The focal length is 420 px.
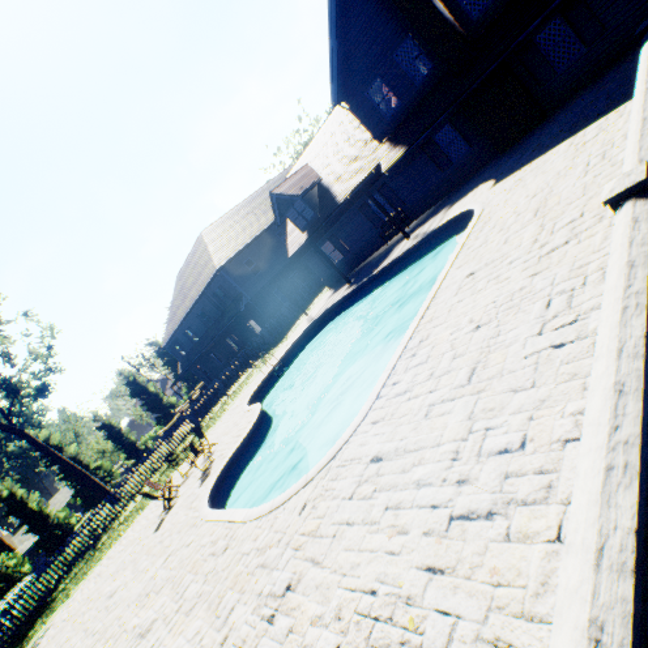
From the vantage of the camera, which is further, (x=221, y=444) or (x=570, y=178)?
(x=221, y=444)

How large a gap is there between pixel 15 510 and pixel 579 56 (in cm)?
5544

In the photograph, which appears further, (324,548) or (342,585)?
(324,548)

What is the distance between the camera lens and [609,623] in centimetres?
184

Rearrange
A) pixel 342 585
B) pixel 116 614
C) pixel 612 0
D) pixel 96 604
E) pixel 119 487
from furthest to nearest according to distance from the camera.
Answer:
pixel 119 487
pixel 612 0
pixel 96 604
pixel 116 614
pixel 342 585

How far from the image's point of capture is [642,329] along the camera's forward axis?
3.07 metres

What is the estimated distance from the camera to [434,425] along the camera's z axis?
18.9 feet

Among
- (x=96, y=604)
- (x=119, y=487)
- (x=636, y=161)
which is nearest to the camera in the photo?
(x=636, y=161)

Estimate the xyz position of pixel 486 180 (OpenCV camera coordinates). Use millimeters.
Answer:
(6126, -5376, 15877)

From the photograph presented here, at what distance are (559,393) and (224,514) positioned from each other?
7.98m

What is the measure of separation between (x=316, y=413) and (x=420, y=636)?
51.2 feet

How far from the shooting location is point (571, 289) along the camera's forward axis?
5738 millimetres

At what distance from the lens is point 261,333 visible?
3030 cm

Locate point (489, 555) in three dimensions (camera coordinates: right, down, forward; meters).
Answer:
(1.42, 1.99, 3.54)

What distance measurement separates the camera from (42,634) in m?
15.0

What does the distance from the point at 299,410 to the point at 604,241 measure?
1707cm

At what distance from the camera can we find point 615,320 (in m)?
3.25

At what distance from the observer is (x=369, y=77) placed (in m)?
18.9

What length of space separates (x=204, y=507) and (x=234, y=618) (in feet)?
18.9

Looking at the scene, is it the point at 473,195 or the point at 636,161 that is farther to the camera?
the point at 473,195

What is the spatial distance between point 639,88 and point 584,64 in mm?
10029

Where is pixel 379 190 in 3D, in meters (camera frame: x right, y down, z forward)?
(2.91, -7.02, 22.16)

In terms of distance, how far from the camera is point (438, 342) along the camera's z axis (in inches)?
307
